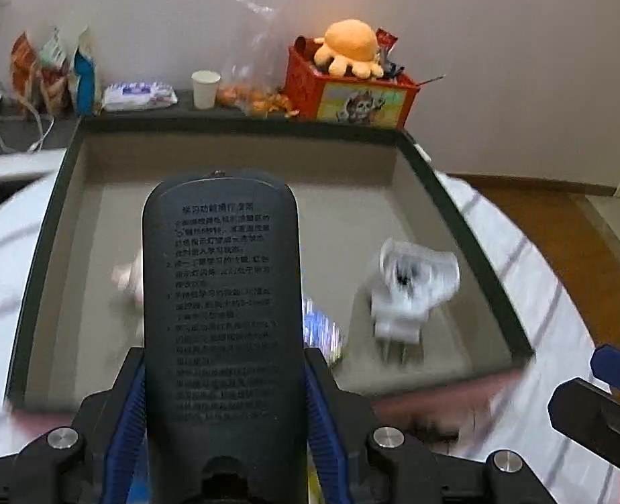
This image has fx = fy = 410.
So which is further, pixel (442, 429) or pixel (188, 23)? pixel (188, 23)
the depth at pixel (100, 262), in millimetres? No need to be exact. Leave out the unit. 250
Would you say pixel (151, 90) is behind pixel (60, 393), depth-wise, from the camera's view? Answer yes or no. Yes
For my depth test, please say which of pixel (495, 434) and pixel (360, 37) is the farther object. pixel (360, 37)
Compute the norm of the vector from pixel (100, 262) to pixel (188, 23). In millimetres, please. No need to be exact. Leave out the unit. 934
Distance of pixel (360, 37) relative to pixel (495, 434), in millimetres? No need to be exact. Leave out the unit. 974
